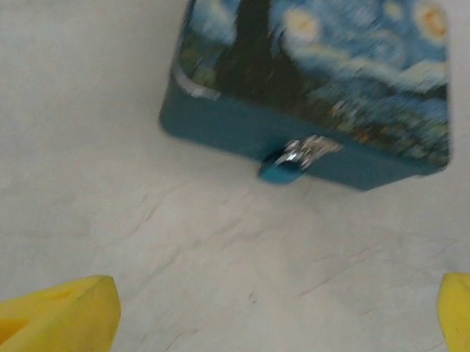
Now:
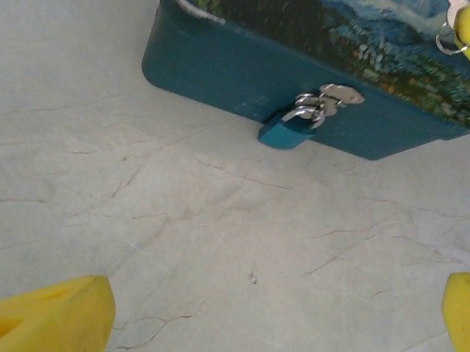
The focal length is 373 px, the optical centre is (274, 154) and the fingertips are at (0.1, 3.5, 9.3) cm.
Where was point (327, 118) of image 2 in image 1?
[314, 161]
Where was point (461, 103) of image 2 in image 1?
[432, 145]
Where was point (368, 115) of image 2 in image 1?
[349, 157]
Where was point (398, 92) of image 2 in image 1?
[371, 140]
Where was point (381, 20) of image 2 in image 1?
[354, 80]
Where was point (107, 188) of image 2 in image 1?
[131, 223]
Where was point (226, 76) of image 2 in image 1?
[226, 130]
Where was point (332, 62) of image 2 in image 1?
[310, 121]
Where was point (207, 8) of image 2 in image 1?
[206, 84]
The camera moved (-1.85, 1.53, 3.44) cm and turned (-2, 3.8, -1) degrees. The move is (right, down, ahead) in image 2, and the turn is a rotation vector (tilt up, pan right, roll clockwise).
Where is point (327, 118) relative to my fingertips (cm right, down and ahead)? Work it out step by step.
In image 1: (314, 161)
Lens distortion: small
Without the rotation = (314, 161) rotated by (2, -3.8, 1) degrees = (289, 148)
Shift in x = 289 - 327 = -38 px
Pixels from centre = 289 - 274 = 15 px
Depth = (focal length * move right - pixels from centre * move ahead) / shift = (373 * (-1.85) - 15 * 3.44) / (-38) = (-690.05 - 51.6) / (-38) = -741.65 / (-38) = 19.5 cm
Right of the camera = (x - centre x) * depth / focal length = (327 - 274) * 19.5 / 373 = 2.8 cm
Down from the camera = (y - centre y) * depth / focal length = (118 - 154) * 19.5 / 373 = -1.9 cm
Offset = (right, down, depth) - fingertips = (2.8, -1.9, 19.5) - (0.1, 3.5, 9.3) = (2.7, -5.4, 10.2) cm
Between the fingers? no
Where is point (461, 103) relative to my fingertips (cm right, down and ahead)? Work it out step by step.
In image 1: (432, 145)
Lens distortion: small
Without the rotation = (432, 145) rotated by (2, -3.8, 1) degrees = (404, 135)
Shift in x = 404 - 461 = -57 px
Pixels from centre = 404 - 274 = 130 px
Depth = (focal length * move right - pixels from centre * move ahead) / shift = (373 * (-1.85) - 130 * 3.44) / (-57) = (-690.05 - 447.2) / (-57) = -1137.25 / (-57) = 20.0 cm
Right of the camera ~ 10.2 cm
Down from the camera ~ -2.8 cm
Offset = (right, down, depth) - fingertips = (10.2, -2.8, 20.0) - (0.1, 3.5, 9.3) = (10.1, -6.3, 10.7) cm
Between the fingers? no
